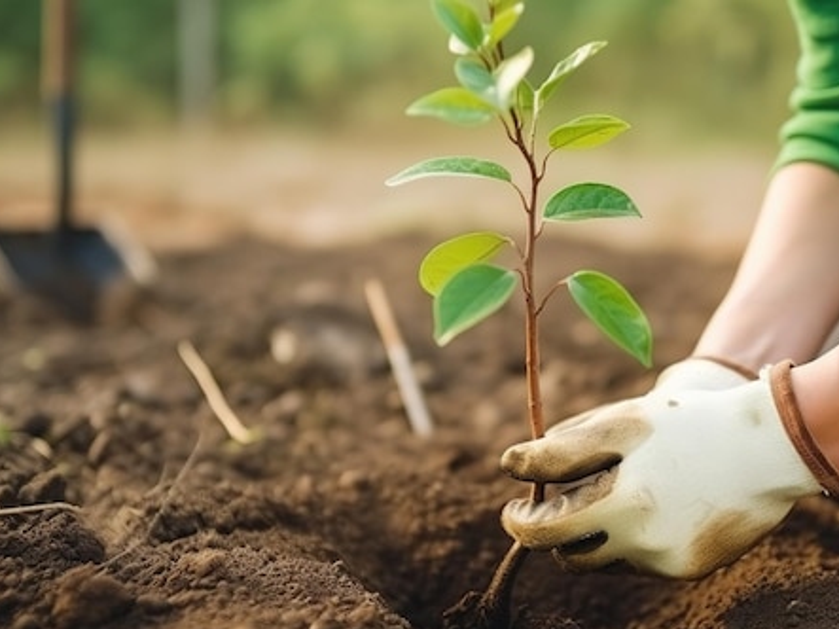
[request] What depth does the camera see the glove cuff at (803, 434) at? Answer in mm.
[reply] 1201 millimeters
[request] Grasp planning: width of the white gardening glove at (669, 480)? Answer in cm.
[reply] 11.0 centimeters
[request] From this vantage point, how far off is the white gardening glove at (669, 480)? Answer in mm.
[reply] 1203 millimeters
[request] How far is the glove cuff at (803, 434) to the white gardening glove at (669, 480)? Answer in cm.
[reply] 8.2 centimeters
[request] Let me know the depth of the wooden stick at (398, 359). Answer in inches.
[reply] 65.6 inches
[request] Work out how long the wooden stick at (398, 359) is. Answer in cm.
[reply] 13.1 centimeters
